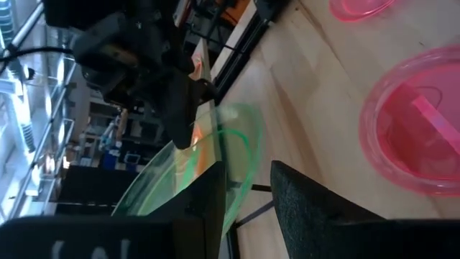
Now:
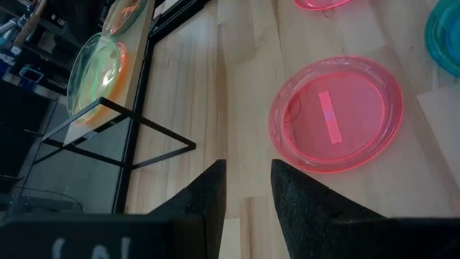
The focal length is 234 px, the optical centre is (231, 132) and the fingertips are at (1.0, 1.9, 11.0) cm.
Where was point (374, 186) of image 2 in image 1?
out of view
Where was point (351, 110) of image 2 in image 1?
out of view
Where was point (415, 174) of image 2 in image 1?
out of view
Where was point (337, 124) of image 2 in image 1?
[455, 130]
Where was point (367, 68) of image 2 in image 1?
out of view
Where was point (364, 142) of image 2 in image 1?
out of view
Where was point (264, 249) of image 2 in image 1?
out of view
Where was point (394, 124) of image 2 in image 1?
out of view
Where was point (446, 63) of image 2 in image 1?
out of view
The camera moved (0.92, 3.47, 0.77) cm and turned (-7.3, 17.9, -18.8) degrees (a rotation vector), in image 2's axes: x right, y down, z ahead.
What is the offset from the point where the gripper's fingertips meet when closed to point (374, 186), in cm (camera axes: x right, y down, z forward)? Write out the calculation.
Match in image 1: out of view, so can't triangulate
Depth by eye ≈ 24.2 cm
Right of the camera ≈ 15.0 cm
Down from the camera ≈ 5.7 cm
Offset = (right, down, depth) - fingertips = (15.0, 5.7, 24.2) - (1.0, 1.9, 11.0) = (14.0, 3.8, 13.2) cm
Would the fingertips close on that exact spot? no
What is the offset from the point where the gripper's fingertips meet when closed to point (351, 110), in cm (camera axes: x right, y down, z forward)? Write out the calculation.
Match in image 1: out of view, so can't triangulate
Depth by eye ≈ 28.4 cm
Right of the camera ≈ 14.7 cm
Down from the camera ≈ -2.6 cm
Offset = (right, down, depth) - fingertips = (14.7, -2.6, 28.4) - (1.0, 1.9, 11.0) = (13.7, -4.5, 17.4) cm
Would the fingertips close on that exact spot? no
